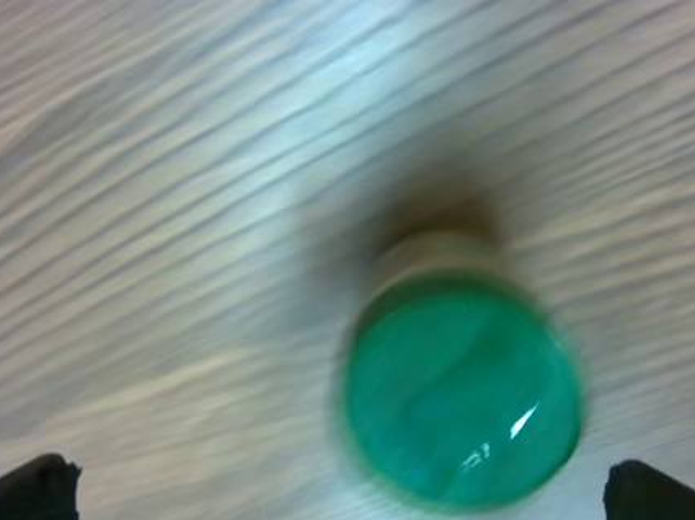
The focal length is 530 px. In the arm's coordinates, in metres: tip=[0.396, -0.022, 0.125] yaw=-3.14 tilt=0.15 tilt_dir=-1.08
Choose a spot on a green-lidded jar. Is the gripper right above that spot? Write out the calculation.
Green-lidded jar: pixel (462, 382)
Where the gripper would land: (368, 364)
Offset right in the picture ~ 0.026 m
Offset up in the picture ~ -0.004 m
Picture right, in the arm's axes = (cos(yaw), sin(yaw)) = (cos(-3.14), sin(-3.14)) = (-1.000, -0.002)
Picture up, in the arm's axes = (-sin(yaw), cos(yaw)) = (0.002, -1.000)
Move = offset right * picture right + offset up * picture up = 0.026 * (-1.000, -0.002) + (-0.004) * (0.002, -1.000) = (-0.026, 0.004) m
New position = tip + move = (0.396, -0.022) + (-0.026, 0.004) = (0.370, -0.018) m
Distance to move = sqrt((-0.026)**2 + 0.004**2) = 0.026 m
Lined up (within 0.02 m)? 0.026 >= 0.02, so no
